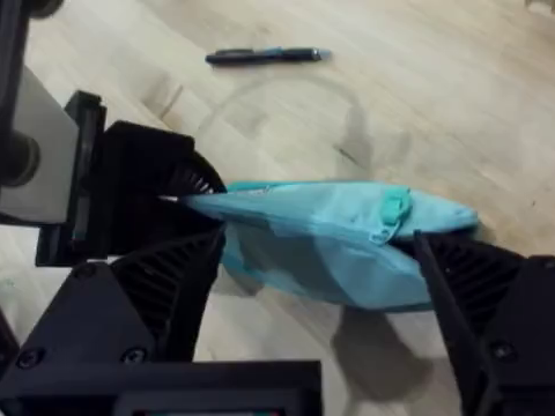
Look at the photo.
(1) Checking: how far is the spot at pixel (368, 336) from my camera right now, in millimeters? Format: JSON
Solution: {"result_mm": 325}
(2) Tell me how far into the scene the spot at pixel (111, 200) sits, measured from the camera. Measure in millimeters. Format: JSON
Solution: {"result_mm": 260}
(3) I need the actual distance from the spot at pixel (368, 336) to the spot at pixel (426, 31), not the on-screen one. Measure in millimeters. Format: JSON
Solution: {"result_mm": 268}
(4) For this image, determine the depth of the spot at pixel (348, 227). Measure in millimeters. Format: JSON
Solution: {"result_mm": 259}
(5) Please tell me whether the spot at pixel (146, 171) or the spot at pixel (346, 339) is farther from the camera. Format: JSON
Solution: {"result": "spot at pixel (346, 339)"}
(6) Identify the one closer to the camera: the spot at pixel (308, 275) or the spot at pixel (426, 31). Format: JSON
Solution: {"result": "spot at pixel (308, 275)"}
